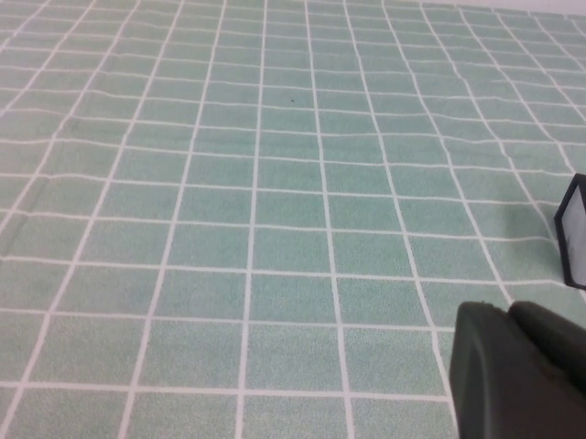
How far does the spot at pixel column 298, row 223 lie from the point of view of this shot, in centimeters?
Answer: 35.2 cm.
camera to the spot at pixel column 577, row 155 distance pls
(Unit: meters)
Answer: 0.443 m.
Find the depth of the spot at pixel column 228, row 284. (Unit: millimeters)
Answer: 306 mm.
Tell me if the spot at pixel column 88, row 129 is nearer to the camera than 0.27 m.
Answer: No.
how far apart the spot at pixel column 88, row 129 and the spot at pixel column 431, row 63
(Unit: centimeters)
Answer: 34.6 cm.
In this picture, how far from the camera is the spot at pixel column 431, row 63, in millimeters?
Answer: 570 mm.
